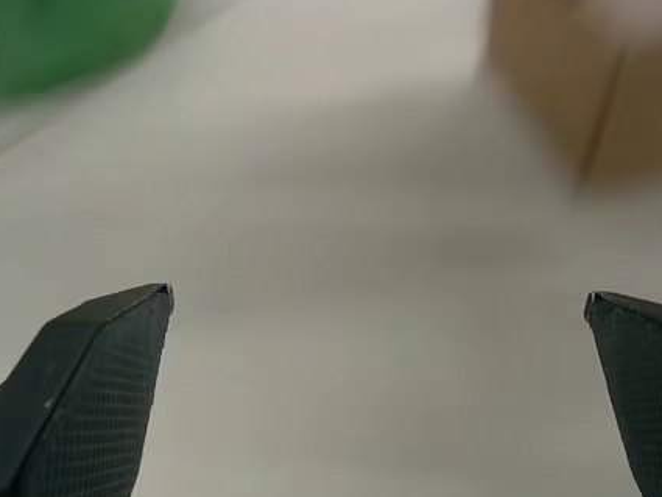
<question>Is the spot at (x=491, y=33) out past 40 centimetres from the camera? Answer yes or no.</question>
<answer>no</answer>
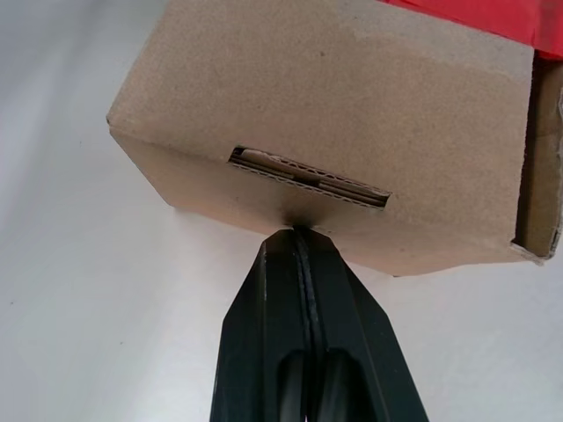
<question>Is the spot at (x=159, y=128) out past 10 centimetres from the camera? Answer yes or no.</question>
<answer>no</answer>
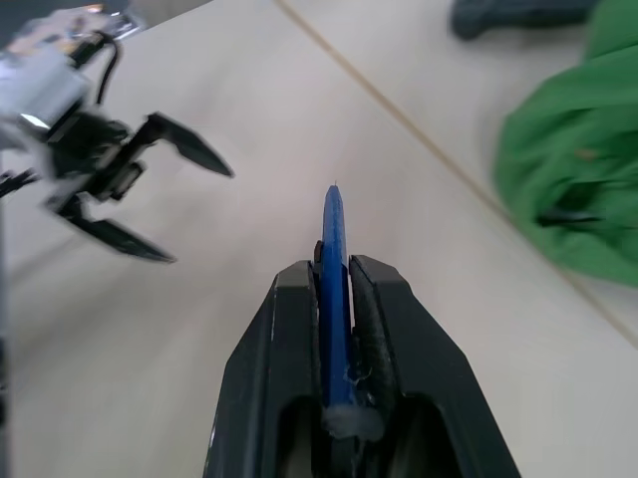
<question>Is the spot at (x=571, y=147) out past 33 centimetres from the camera? Answer yes or no.</question>
<answer>no</answer>
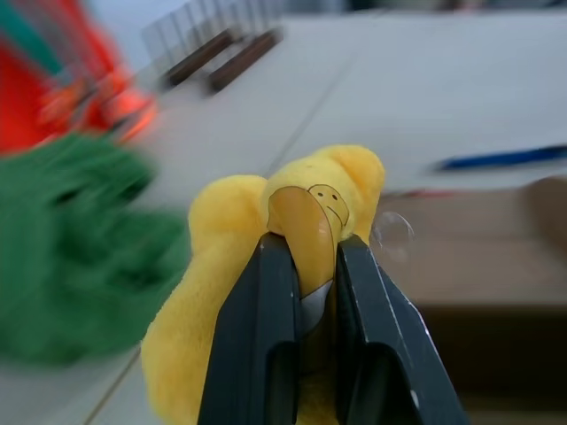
<question>Is the spot at (x=134, y=172) out past 20 centimetres from the camera? Answer yes or no.</question>
<answer>yes</answer>
